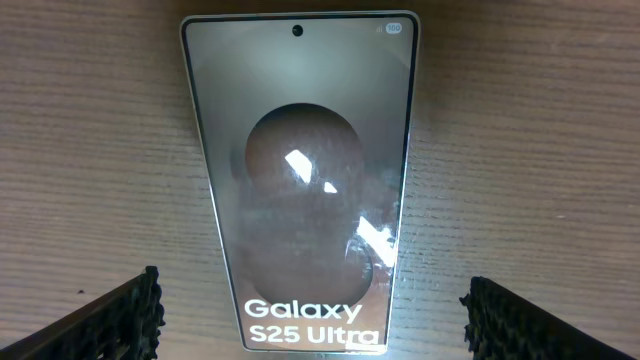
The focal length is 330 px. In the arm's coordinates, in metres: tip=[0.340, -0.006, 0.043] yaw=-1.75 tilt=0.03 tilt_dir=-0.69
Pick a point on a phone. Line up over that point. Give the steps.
Phone: at (303, 76)
Going straight down, the gripper lands at: (319, 220)
Error right in the picture ≈ -0.006 m
Error up in the picture ≈ 0.057 m
Picture right, in the arm's axes = (cos(yaw), sin(yaw)) = (cos(-1.75), sin(-1.75)) = (-0.178, -0.984)
Picture up, in the arm's axes = (-sin(yaw), cos(yaw)) = (0.984, -0.178)
Move = error right * picture right + error up * picture up = -0.006 * (-0.178, -0.984) + 0.057 * (0.984, -0.178) = (0.057, -0.004) m
Target = tip + move = (0.340, -0.006) + (0.057, -0.004) = (0.397, -0.010) m
Length of the move = sqrt(0.057^2 + (-0.004)^2) = 0.057 m
Lined up before moving (within 0.02 m)? 0.057 >= 0.02, so no
